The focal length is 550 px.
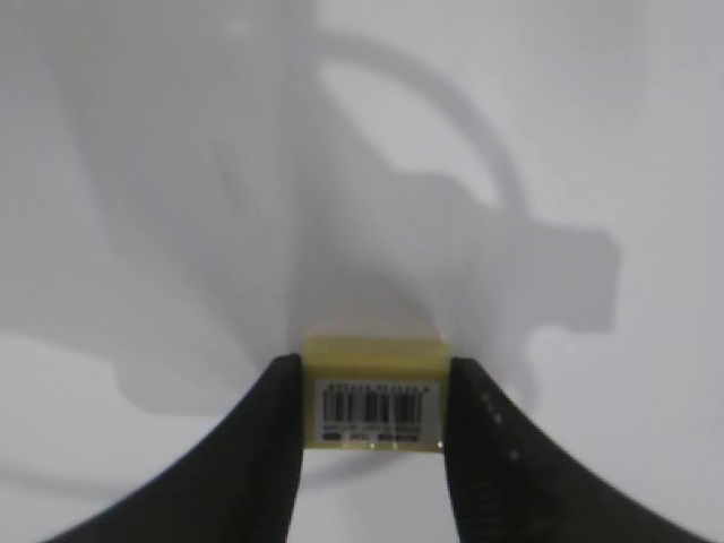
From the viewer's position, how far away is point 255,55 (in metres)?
0.11

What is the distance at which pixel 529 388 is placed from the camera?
128 mm

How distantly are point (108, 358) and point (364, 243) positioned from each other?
2.50 inches

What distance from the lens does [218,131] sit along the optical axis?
0.363 ft

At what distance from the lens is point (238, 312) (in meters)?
0.12

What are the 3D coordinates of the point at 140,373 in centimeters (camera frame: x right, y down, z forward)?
(-5.0, 2.8, 12.7)

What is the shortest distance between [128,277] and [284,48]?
58mm

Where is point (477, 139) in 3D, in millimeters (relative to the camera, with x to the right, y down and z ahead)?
(23, -22, 111)

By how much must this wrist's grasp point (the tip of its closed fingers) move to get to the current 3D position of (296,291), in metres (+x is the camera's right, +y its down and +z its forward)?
(-0.016, -0.023, 0.000)

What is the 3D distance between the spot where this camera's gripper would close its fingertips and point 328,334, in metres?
0.02

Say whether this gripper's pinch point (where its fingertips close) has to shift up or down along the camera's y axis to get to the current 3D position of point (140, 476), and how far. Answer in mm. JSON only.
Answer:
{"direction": "down", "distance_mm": 23}

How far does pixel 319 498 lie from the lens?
0.450 feet

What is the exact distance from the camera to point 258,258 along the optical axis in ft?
0.39

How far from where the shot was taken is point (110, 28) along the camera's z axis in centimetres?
10.5

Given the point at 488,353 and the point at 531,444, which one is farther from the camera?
the point at 488,353

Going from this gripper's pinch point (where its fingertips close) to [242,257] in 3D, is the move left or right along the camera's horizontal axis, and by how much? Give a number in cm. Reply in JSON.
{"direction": "left", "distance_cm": 2.8}

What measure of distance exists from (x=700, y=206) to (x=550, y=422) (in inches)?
2.27

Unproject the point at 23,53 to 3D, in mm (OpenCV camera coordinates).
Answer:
(-64, -37, 106)

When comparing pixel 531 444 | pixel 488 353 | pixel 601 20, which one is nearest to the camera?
pixel 531 444

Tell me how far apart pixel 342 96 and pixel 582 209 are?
0.05m

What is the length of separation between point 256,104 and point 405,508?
4.01 inches

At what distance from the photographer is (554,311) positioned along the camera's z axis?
122 millimetres

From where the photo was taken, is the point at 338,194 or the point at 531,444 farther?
the point at 338,194

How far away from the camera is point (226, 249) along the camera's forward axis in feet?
0.39

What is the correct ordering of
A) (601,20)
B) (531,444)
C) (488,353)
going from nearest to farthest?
(531,444) → (601,20) → (488,353)
